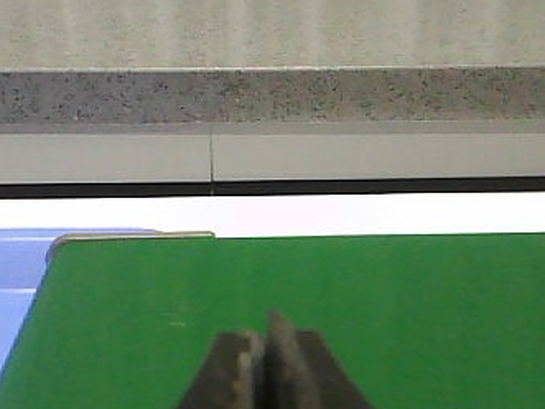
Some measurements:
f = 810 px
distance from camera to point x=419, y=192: 58.7 centimetres
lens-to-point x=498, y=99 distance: 55.1 centimetres
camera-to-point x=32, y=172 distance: 58.3 centimetres
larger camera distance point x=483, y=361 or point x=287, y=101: point x=287, y=101
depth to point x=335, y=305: 33.8 centimetres
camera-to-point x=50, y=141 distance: 57.0 centimetres
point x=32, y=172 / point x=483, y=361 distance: 38.6 centimetres
